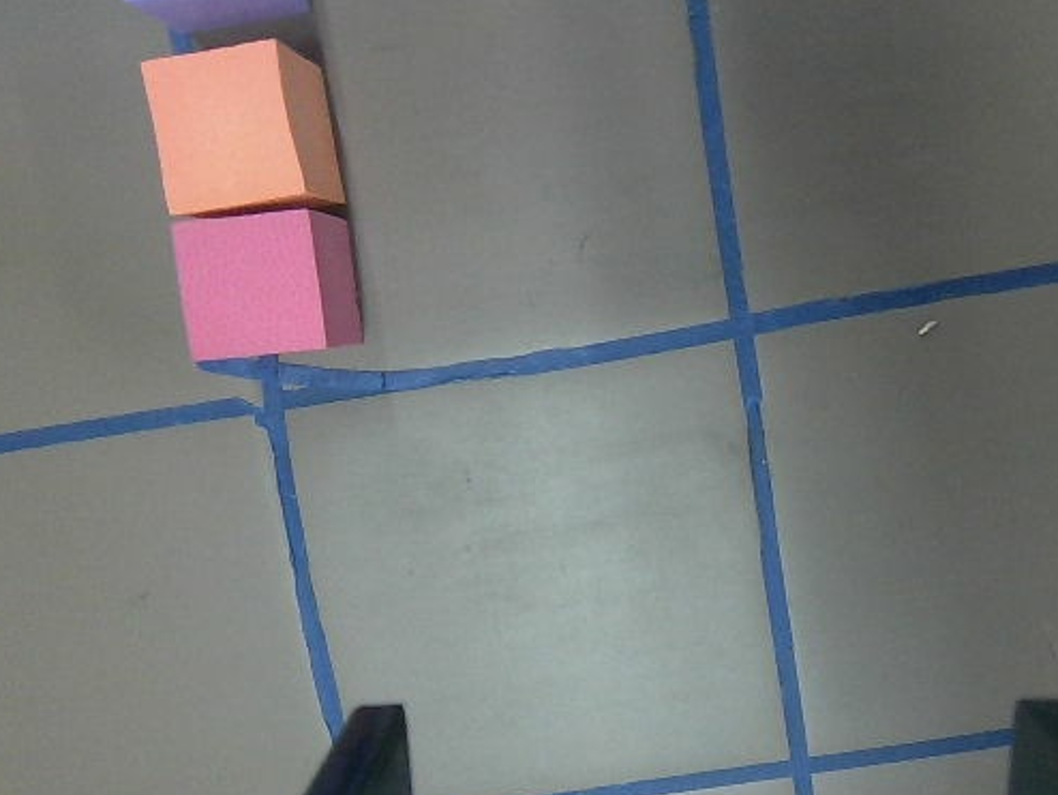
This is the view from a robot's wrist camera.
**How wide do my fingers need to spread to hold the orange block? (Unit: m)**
0.075 m

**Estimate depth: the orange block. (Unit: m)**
0.418 m

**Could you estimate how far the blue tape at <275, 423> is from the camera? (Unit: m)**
0.503 m

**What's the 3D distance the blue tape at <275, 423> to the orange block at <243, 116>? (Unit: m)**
0.152 m

